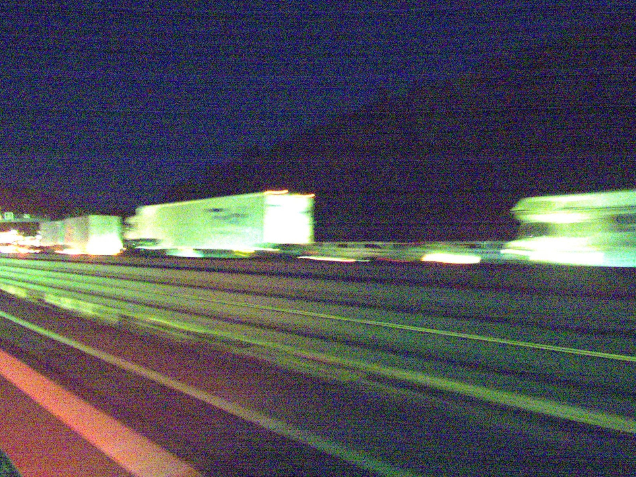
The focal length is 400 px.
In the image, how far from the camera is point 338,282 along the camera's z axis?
3246mm

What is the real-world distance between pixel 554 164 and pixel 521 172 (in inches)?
280

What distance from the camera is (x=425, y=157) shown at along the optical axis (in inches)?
3209

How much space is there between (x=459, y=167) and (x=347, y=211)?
21.6m

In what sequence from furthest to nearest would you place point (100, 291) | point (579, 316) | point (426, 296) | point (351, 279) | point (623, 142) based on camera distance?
point (623, 142), point (100, 291), point (351, 279), point (426, 296), point (579, 316)

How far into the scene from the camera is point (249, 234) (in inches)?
823

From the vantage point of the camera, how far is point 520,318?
99.9 inches

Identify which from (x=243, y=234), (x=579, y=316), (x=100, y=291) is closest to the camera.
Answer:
(x=579, y=316)

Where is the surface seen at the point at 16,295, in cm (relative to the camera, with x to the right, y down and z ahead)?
(-788, 145, 985)

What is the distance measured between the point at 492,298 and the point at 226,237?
67.3 ft

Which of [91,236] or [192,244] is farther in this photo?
[91,236]

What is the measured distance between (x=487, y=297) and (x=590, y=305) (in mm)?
521

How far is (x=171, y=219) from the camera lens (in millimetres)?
25653

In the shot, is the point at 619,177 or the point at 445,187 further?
the point at 445,187

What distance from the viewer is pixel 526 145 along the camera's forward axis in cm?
6753

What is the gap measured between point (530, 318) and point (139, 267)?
4.55m

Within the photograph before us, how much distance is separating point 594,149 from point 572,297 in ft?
240

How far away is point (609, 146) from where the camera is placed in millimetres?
61565

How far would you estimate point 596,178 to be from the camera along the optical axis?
52.9 metres

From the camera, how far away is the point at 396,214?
70.3m

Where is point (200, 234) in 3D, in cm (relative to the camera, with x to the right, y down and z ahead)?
(-718, -25, 2366)

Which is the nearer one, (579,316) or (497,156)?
(579,316)

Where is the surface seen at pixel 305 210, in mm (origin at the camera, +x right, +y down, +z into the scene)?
(-743, -1477, 21741)
